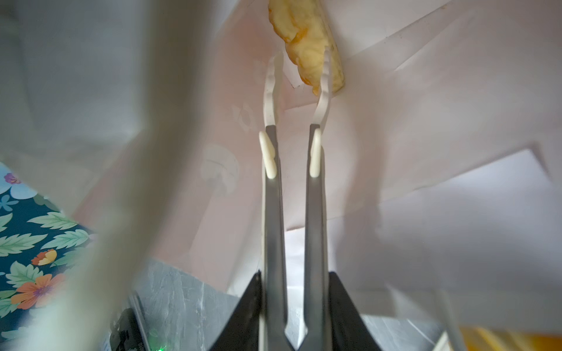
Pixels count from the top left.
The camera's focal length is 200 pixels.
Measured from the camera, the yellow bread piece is 0.179 metres away.
